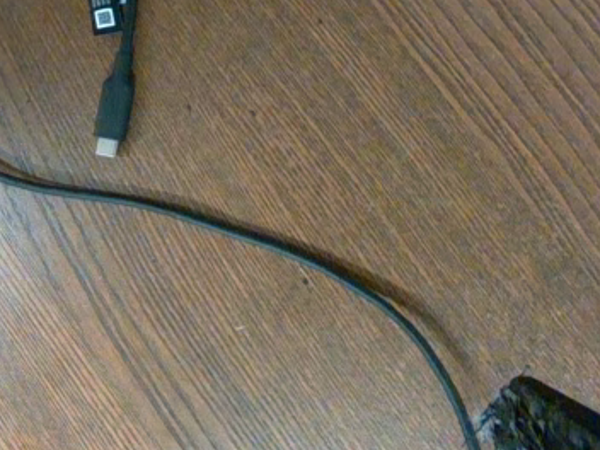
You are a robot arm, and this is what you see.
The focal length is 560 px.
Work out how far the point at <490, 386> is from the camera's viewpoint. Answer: Around 212 mm.
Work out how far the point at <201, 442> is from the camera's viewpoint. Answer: Around 222 mm.
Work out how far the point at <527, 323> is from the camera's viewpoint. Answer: Around 210 mm.
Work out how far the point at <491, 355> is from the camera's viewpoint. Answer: Around 211 mm.
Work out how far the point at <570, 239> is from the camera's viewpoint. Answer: Around 207 mm.
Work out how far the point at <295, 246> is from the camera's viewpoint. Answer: Around 214 mm.
